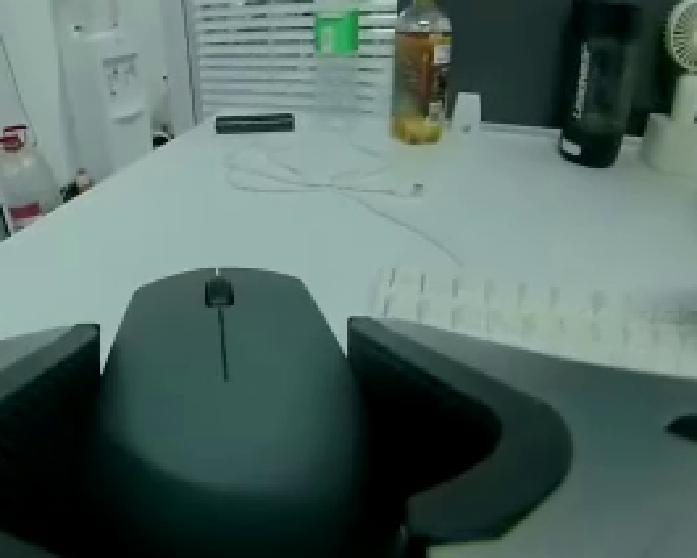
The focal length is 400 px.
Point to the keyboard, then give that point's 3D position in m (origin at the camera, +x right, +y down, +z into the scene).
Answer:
(569, 319), at (0.142, 0.032, 0.268)

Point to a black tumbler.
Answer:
(595, 82)

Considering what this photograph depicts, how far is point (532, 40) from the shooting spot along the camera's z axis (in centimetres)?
46.8

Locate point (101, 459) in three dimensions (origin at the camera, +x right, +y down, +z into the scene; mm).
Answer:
(-47, 41, 74)

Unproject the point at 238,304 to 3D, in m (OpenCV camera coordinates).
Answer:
(-0.030, 0.008, 0.110)

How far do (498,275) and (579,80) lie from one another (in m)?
0.297

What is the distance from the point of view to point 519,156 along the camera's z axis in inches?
19.65

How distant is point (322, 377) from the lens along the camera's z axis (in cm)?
10.1

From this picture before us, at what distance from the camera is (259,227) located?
348mm

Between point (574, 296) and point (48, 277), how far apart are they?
1.294 feet

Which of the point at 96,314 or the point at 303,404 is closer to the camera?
the point at 303,404

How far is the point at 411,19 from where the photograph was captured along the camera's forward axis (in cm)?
42.7

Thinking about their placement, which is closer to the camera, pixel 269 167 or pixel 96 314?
pixel 96 314

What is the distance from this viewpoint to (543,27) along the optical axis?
0.455 meters

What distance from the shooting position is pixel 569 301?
0.282 m

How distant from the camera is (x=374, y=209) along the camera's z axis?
38.7 cm

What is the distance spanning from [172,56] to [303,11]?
25.9 centimetres

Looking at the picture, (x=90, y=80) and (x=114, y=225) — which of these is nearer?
(x=114, y=225)

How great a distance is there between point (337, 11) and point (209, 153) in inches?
10.03
